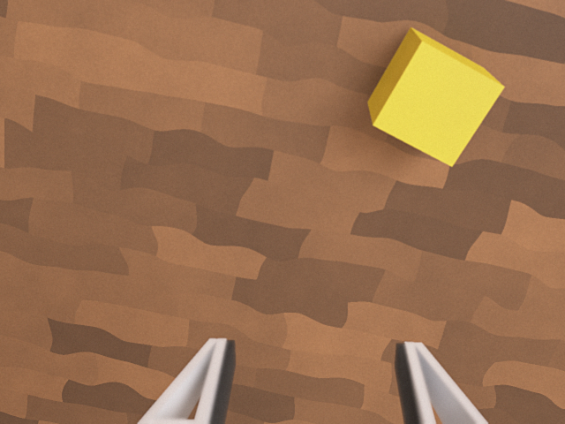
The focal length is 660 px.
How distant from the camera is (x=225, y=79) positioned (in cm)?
19.1

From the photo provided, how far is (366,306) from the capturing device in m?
0.219

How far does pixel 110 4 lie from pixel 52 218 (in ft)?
0.233

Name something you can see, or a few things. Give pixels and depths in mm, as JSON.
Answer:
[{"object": "block", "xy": [433, 97], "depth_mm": 166}]

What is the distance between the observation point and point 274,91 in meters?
0.192

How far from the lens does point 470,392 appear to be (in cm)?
23.1

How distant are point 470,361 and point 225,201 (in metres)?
0.101

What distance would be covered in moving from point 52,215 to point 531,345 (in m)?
0.165

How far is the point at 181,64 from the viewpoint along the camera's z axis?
0.625 feet

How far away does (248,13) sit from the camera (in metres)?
0.184

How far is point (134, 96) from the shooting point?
0.195 metres

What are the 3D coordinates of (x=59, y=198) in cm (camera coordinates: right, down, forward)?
(-7.1, -0.4, 21.0)

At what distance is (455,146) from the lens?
0.170m

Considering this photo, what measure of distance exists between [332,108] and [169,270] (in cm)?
7.6

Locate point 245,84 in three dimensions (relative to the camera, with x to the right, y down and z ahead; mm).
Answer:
(-11, -37, 192)
